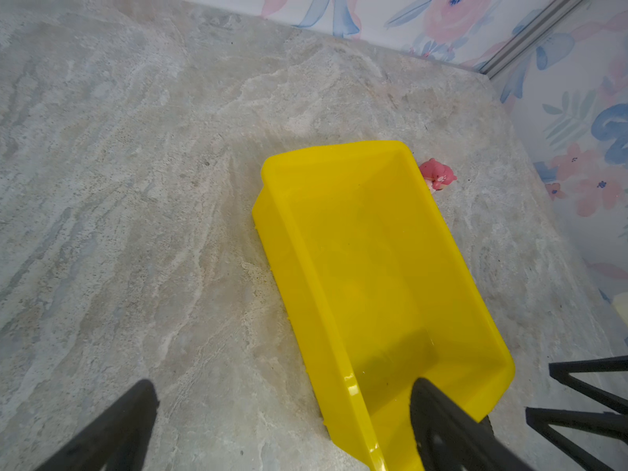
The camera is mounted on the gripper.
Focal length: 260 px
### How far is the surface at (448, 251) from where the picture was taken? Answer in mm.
283

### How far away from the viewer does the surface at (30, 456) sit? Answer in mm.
144

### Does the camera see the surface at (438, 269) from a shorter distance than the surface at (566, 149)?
Yes

